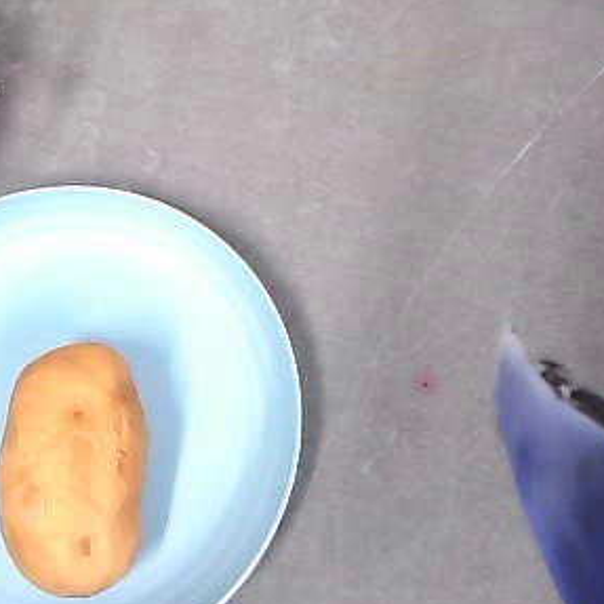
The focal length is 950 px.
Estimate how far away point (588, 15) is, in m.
0.481
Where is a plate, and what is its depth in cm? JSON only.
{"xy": [38, 270], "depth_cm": 43.5}
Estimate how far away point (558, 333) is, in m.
0.415
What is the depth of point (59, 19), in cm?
50.2
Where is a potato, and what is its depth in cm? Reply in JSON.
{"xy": [76, 436], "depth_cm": 35.3}
